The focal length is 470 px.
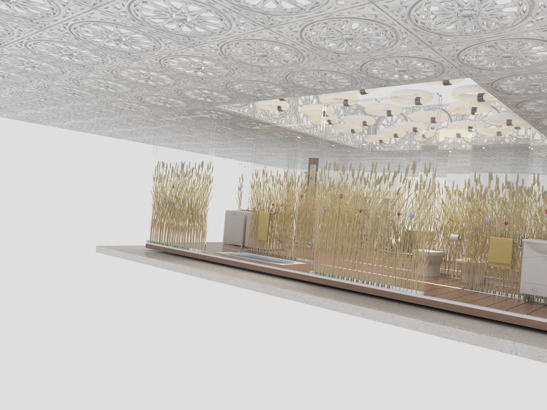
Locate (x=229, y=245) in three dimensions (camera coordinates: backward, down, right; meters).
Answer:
(-10.96, 0.93, -1.01)

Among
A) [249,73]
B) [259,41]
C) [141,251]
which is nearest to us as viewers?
[259,41]

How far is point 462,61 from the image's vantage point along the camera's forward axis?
5357mm

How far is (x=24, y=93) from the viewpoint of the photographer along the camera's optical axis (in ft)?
30.8

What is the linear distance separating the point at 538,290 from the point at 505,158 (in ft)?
6.09

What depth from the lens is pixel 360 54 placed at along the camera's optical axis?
17.8 ft

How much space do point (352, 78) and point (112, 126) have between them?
8454 mm

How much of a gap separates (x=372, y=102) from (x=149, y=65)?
316cm

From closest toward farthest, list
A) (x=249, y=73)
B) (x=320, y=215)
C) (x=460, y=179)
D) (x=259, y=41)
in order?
(x=259, y=41), (x=249, y=73), (x=320, y=215), (x=460, y=179)

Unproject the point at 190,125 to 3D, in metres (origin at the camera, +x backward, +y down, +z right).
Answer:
(-9.26, -1.55, -1.61)

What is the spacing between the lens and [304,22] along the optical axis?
4632 millimetres

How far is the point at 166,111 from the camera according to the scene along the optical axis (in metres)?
9.98

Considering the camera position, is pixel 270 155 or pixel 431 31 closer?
pixel 431 31

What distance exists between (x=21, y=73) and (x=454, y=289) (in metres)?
7.58

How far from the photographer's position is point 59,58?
6.67 metres

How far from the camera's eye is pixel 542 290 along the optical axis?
19.7 ft

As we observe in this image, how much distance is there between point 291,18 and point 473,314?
3.95 meters

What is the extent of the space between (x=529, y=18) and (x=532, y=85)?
2182 millimetres

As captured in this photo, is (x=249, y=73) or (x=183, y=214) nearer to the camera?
(x=249, y=73)

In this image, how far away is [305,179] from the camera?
892cm

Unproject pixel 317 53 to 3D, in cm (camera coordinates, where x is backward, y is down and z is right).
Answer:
(-551, -176, 51)

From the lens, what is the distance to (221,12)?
4542 mm

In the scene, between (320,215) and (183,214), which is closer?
(320,215)
